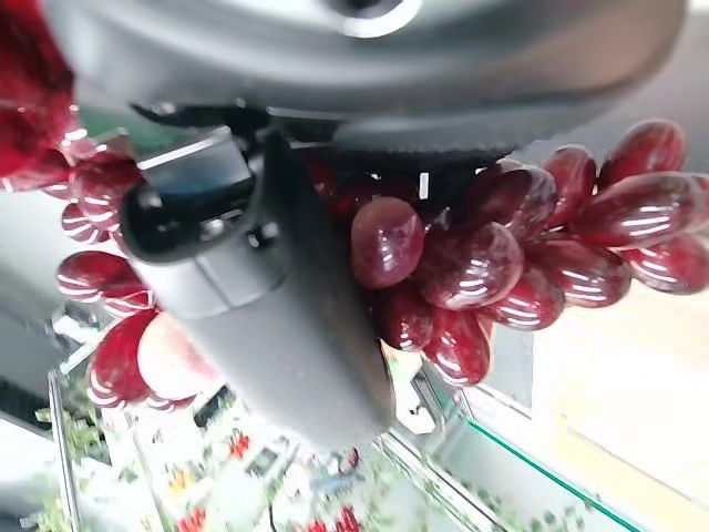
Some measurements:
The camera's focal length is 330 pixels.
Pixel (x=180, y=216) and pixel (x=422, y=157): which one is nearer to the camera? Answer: Pixel (x=180, y=216).
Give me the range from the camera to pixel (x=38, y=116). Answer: 9.9 cm.
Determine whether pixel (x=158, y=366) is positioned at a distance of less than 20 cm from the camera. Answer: Yes.
